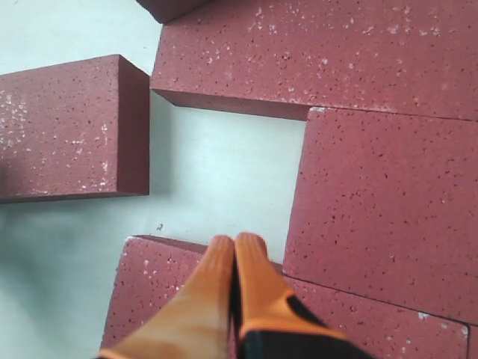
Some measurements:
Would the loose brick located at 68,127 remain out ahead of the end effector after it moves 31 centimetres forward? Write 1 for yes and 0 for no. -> 0
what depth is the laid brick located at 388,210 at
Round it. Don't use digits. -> twenty-three centimetres
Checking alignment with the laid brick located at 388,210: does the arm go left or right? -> right
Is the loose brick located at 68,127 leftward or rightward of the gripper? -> left
